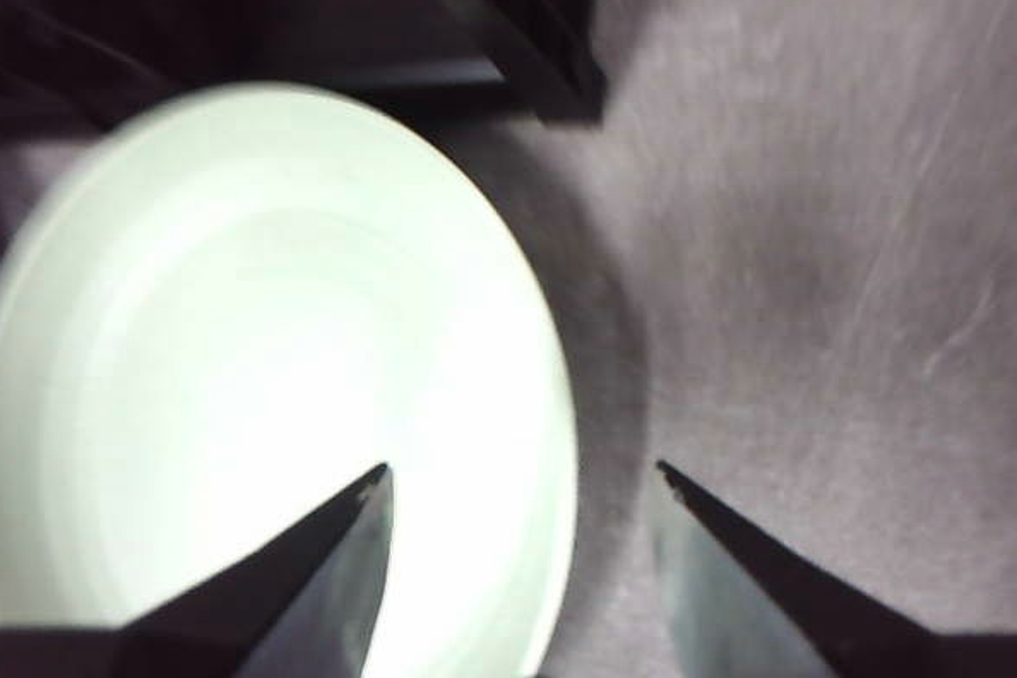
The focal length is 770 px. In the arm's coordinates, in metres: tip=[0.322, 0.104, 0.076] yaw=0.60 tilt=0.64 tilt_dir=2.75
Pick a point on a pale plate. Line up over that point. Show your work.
Pale plate: pixel (264, 302)
Where the gripper would land: (618, 473)
Error right in the image ≈ -0.112 m
Error up in the image ≈ 0.050 m
Image right, in the arm's axes = (cos(yaw), sin(yaw)) = (cos(0.60), sin(0.60)) = (0.825, 0.565)
Image up, in the arm's axes = (-sin(yaw), cos(yaw)) = (-0.565, 0.825)
Move = error right * image right + error up * image up = -0.112 * (0.825, 0.565) + 0.050 * (-0.565, 0.825) = (-0.121, -0.022) m
Target = tip + move = (0.322, 0.104) + (-0.121, -0.022) = (0.201, 0.082) m
Distance to move = sqrt((-0.121)^2 + (-0.022)^2) = 0.123 m
Lined up to begin with (within 0.02 m)? 0.123 >= 0.02, so no
